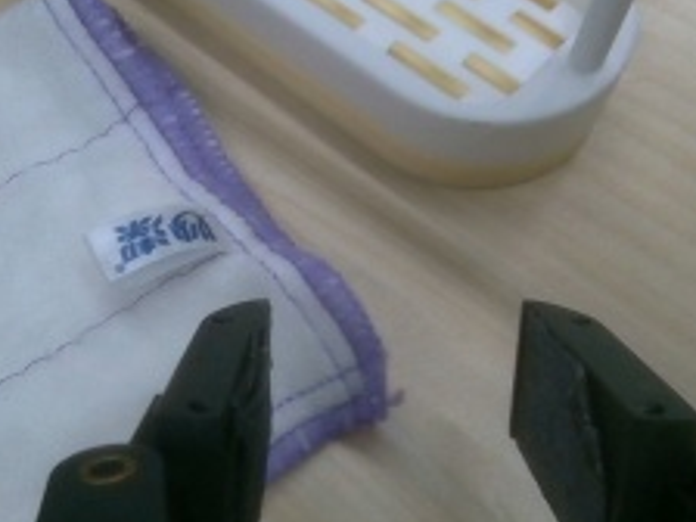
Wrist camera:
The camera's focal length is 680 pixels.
How long is the small printed label, measured along its longest visible side?
Options: 1.1 inches | 1.9 inches
1.1 inches
